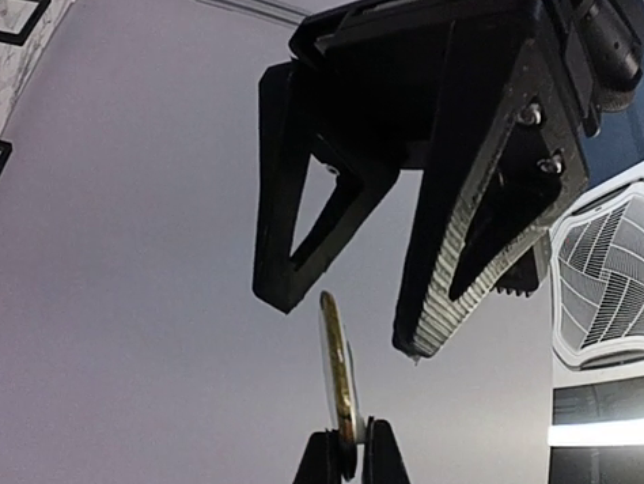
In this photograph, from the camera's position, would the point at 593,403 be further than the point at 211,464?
Yes

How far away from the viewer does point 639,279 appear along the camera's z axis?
1.72m

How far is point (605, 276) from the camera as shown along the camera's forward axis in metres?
1.90

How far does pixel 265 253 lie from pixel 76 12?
2.422 feet

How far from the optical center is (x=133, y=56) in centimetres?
66.1

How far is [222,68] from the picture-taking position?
2.347 ft

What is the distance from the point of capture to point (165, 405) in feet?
1.76

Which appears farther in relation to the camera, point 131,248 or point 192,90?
point 192,90

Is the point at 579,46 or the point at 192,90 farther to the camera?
the point at 192,90

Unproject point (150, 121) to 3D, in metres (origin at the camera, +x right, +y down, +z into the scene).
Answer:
(-0.254, -0.174, 0.642)

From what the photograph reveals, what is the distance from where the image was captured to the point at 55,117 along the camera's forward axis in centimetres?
58.4

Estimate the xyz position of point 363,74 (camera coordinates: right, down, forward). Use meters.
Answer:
(0.013, -0.054, 0.144)

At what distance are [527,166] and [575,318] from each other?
88.33 inches

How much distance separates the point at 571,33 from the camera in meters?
0.11

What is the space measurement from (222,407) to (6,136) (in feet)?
1.56

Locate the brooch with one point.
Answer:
[334,359]

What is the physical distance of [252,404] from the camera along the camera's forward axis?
1.898ft
